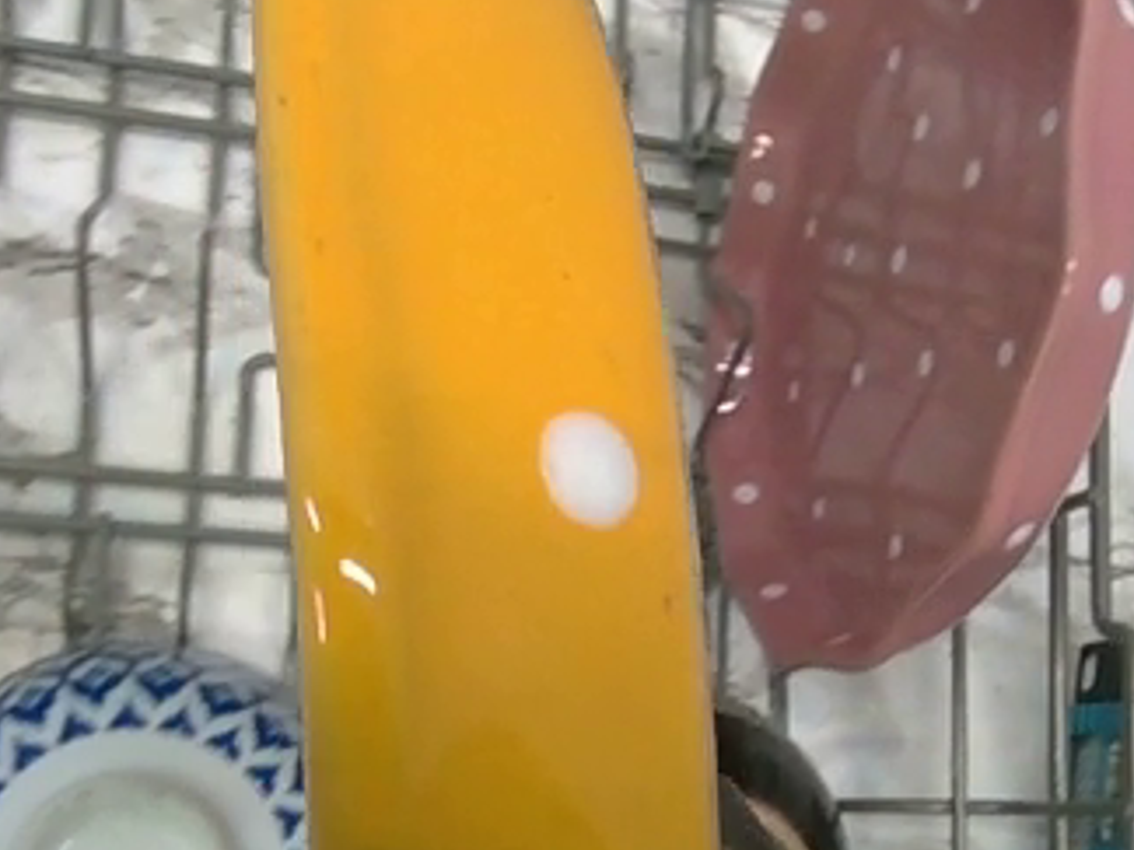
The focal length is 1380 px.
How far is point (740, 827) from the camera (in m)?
0.125
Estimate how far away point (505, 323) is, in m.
0.075
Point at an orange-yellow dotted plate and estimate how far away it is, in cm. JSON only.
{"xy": [505, 711], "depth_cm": 7.5}
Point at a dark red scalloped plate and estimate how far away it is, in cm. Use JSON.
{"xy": [932, 246], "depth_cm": 31.8}
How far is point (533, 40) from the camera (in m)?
0.079
